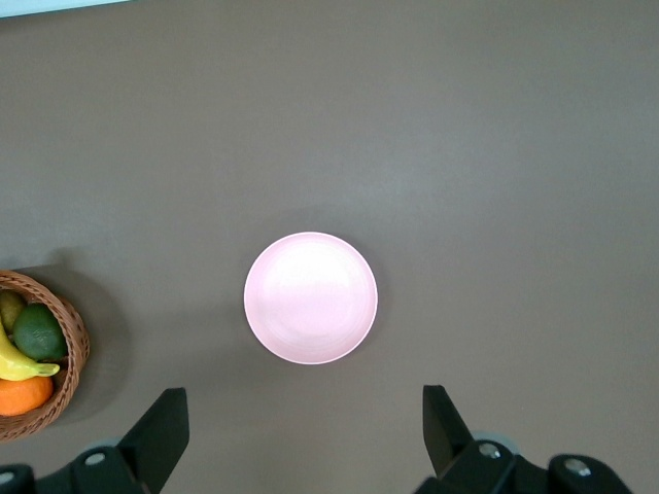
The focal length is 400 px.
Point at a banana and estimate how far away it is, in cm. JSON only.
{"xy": [15, 360], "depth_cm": 53.5}
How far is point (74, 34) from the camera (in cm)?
60.5
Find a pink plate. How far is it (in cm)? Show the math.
Location: (310, 297)
Opposite edges: (244, 298), (377, 298)
Span in the image = 377 - 244 = 133 px
Physical span ≈ 19.7 cm
Distance = focal length × physical span / span in the image = 400 × 19.7 / 133 = 59.2 cm
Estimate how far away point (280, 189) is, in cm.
60.8
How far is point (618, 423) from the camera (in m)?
0.61
